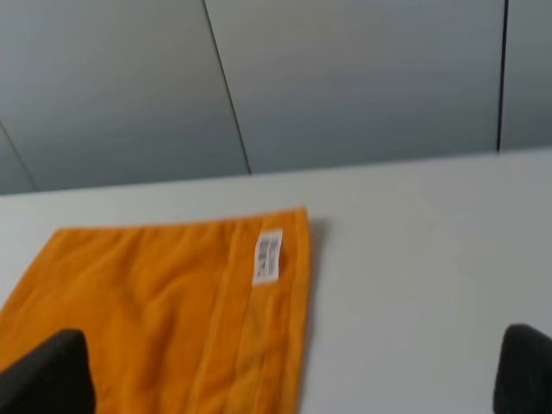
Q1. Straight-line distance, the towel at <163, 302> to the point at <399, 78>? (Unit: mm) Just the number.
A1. 421

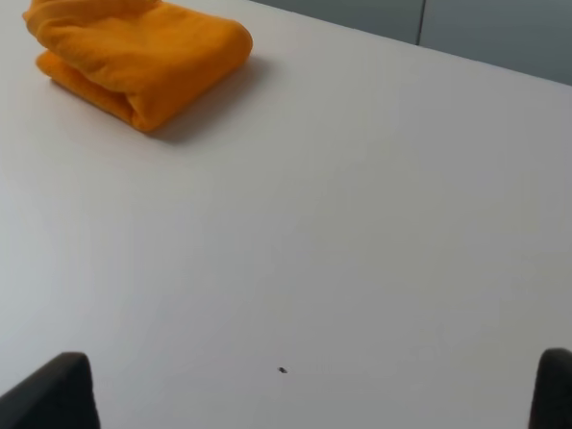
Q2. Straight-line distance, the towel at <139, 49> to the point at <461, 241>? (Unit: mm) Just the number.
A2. 354

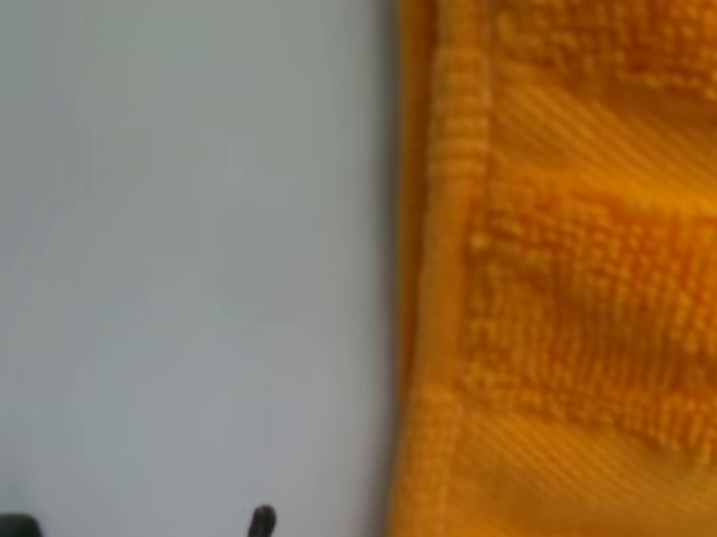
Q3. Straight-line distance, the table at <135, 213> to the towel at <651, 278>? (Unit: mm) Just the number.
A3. 57

